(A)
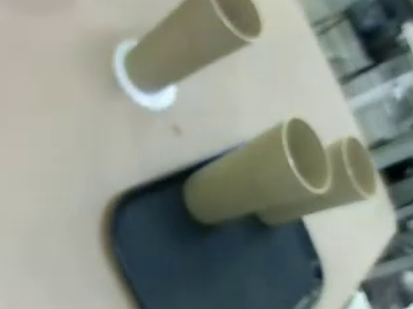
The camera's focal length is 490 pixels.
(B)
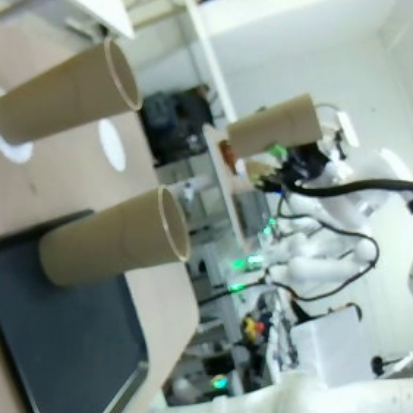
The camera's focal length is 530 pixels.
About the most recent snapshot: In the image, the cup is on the left.
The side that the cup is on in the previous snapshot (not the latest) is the right.
